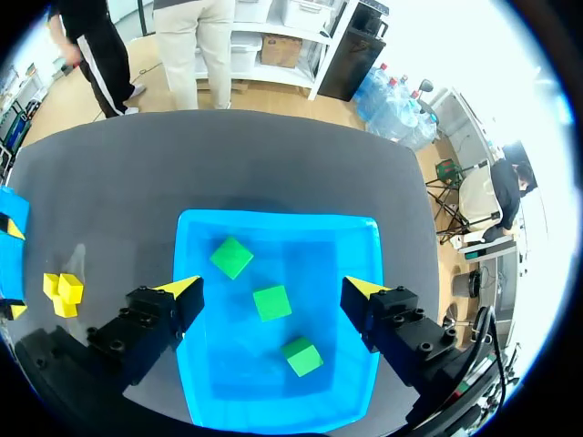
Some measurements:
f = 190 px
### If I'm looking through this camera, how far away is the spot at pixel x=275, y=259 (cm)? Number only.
20

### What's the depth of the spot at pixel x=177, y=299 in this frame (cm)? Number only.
7

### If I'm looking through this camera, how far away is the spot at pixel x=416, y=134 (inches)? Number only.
40

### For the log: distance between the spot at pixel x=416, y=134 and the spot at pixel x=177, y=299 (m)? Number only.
1.49

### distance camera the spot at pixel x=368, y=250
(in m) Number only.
0.16

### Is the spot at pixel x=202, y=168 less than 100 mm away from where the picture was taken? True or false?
False.

